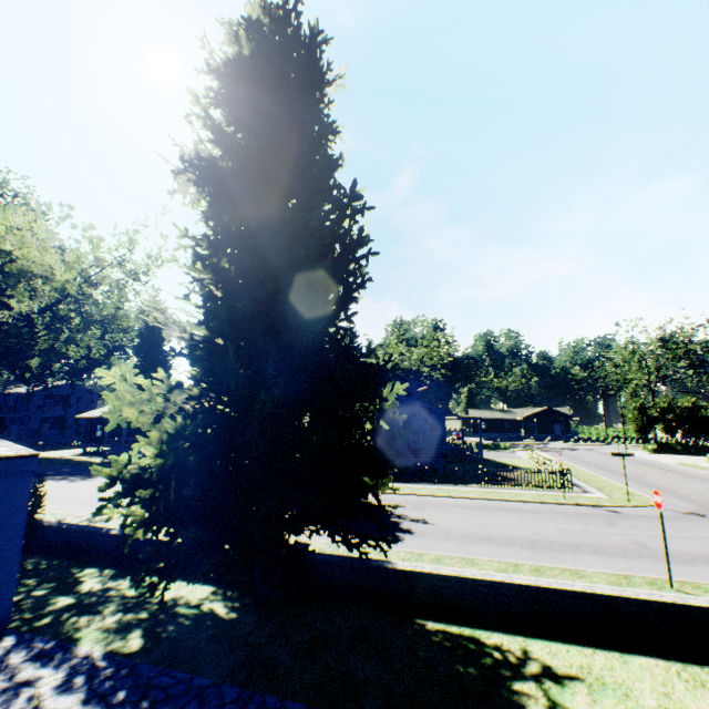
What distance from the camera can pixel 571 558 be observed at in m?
10.9

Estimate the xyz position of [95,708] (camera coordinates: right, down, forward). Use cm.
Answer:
(-382, 523, 523)

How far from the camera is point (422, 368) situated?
76.4 m

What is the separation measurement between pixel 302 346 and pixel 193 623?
6.26m

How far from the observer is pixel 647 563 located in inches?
415

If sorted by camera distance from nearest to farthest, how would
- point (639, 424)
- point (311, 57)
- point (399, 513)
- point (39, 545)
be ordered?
point (311, 57) < point (39, 545) < point (399, 513) < point (639, 424)

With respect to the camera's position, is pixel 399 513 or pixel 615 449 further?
pixel 615 449

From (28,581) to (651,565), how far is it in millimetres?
17356

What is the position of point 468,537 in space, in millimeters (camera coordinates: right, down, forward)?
(4091, 6606, 12773)

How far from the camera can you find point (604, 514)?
52.2ft

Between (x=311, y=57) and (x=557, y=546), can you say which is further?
(x=557, y=546)

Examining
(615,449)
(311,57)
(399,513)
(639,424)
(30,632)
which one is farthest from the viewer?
(615,449)

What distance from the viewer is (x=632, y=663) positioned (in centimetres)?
622

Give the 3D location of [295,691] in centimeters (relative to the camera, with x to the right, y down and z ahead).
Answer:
(-93, 529, 556)

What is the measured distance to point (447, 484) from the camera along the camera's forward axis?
22562 millimetres

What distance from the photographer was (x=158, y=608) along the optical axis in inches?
315

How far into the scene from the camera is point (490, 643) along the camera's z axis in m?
6.77

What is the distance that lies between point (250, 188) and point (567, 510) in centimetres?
1874

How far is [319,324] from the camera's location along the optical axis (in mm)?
8984

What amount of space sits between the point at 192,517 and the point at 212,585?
3.20m

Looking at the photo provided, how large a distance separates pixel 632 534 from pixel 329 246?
49.1 feet

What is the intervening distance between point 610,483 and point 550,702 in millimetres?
22500

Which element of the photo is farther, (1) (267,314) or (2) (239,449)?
(1) (267,314)
